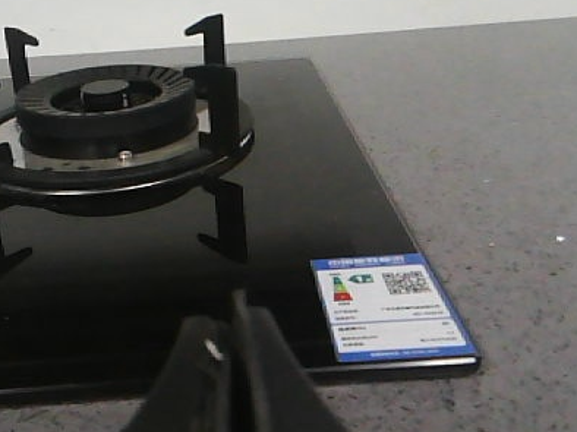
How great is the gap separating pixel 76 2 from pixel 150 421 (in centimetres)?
66.3

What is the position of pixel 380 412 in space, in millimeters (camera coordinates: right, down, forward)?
(28, 60, 232)

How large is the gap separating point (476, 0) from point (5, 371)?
2.059 ft

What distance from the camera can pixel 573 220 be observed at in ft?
1.149

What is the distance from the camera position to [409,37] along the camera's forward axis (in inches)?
26.71

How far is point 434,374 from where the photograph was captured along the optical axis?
244mm

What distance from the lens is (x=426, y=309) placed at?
268mm

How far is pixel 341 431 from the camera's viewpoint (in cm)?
8.2

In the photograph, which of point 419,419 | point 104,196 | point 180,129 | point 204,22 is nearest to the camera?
point 419,419

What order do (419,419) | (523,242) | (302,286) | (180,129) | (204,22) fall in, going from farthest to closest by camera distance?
(204,22)
(180,129)
(523,242)
(302,286)
(419,419)

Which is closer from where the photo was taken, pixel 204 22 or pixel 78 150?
pixel 78 150

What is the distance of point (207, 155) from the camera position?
388mm

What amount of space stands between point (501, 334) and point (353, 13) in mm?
514

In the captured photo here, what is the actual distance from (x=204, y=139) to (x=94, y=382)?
185mm

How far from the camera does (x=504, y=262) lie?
1.028 ft

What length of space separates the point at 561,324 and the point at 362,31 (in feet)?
1.676

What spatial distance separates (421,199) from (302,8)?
1.304 ft

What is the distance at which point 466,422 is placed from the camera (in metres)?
0.228

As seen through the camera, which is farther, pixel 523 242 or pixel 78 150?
pixel 78 150

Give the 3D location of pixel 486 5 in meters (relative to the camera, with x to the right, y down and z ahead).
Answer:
(0.197, -0.211, 0.737)

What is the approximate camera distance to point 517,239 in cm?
33.2

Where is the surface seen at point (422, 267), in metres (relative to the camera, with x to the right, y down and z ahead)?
(0.052, 0.020, 0.295)

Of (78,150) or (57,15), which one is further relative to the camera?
(57,15)
